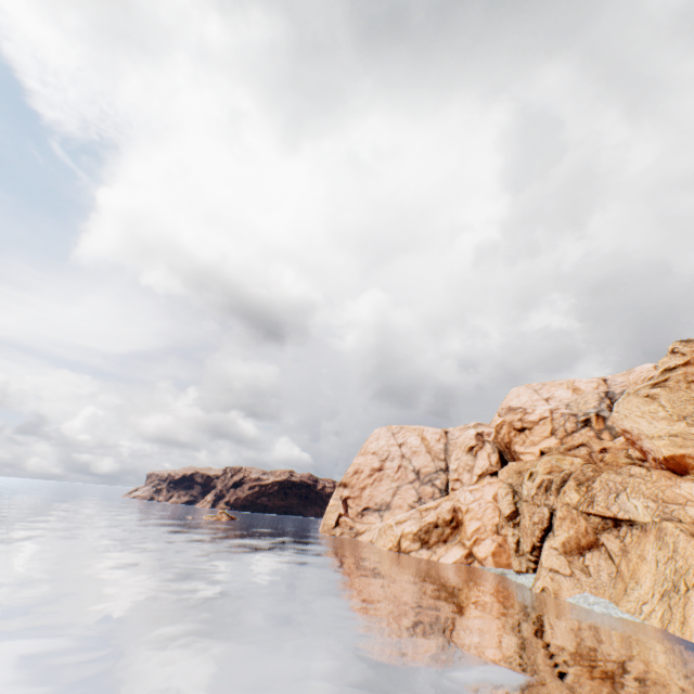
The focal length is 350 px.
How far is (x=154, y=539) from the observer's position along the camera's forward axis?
4688cm

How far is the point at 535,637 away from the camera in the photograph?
22359mm

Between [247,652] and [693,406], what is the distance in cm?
5038

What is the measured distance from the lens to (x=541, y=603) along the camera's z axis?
3131 centimetres

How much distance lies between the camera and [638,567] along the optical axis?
3209 cm

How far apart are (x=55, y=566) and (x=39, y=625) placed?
48.7ft

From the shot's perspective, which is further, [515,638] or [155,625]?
[515,638]

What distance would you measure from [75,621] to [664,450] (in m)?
55.0

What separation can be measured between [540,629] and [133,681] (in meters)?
24.9

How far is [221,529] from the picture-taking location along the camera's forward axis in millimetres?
64875

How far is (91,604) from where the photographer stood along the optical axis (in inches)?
827

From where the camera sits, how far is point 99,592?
23344 millimetres

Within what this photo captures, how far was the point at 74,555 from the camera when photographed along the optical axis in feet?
109

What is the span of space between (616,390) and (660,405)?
70.1 feet

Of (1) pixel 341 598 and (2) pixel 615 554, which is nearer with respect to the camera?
(1) pixel 341 598

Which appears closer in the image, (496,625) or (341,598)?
(496,625)

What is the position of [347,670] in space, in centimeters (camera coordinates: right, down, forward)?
(2, 1472, 1578)

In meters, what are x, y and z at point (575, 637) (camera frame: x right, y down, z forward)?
(15.18, 19.29, 23.08)

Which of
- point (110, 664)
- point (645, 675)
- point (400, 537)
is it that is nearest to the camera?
point (110, 664)

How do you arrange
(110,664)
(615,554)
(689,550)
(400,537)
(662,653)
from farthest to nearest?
(400,537) > (615,554) > (689,550) > (662,653) > (110,664)

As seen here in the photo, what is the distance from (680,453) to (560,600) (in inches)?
842

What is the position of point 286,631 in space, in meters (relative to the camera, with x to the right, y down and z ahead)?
(-3.38, 16.00, 19.50)

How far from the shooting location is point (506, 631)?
2286cm
